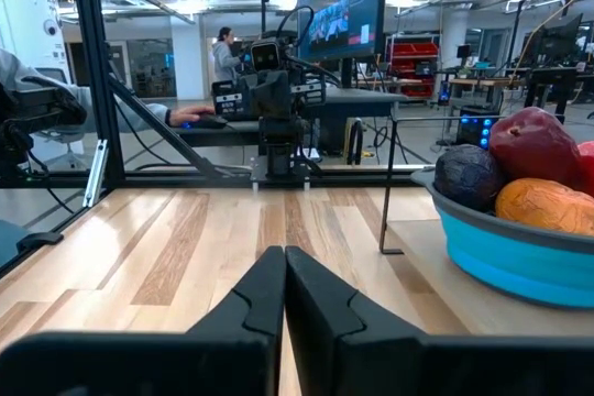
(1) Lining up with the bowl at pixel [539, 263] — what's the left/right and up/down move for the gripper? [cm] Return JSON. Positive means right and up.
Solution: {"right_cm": 21.4, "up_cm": -8.7}
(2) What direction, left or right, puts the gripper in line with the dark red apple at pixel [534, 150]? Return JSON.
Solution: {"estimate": "right"}
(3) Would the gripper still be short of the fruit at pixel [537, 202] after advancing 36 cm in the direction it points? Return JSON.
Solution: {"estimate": false}
